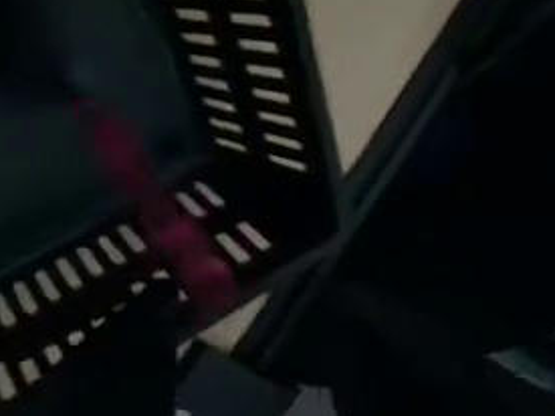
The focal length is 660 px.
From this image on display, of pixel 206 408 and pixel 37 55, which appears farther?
pixel 206 408

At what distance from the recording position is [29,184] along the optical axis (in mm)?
183

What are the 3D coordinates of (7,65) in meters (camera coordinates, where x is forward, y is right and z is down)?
(0.168, -0.073, -0.038)

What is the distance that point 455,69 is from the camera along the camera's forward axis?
0.261 metres

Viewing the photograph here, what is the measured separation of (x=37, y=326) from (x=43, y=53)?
0.075 meters

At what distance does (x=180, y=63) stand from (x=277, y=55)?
0.047 m

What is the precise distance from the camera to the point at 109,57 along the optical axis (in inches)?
7.20

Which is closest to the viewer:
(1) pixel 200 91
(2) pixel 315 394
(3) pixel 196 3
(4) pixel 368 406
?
(4) pixel 368 406

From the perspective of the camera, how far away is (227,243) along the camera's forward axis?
0.636 ft

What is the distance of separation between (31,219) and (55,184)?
0.013 metres

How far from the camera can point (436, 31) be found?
0.251m

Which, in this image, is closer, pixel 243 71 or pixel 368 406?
pixel 368 406

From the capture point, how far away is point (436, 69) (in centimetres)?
25.8

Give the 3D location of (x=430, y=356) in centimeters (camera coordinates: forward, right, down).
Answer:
(8.0, 1.8, 1.7)

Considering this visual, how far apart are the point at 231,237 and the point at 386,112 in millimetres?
95

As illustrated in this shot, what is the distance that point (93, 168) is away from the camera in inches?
7.56

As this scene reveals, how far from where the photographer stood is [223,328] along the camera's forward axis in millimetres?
248

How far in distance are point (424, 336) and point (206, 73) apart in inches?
4.73

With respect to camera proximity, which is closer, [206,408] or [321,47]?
[321,47]

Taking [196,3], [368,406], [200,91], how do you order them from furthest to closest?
[200,91] → [196,3] → [368,406]

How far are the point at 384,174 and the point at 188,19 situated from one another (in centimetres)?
11.4

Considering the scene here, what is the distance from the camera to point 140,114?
0.635 feet

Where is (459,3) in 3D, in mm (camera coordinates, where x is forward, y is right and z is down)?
(252, 67, -76)
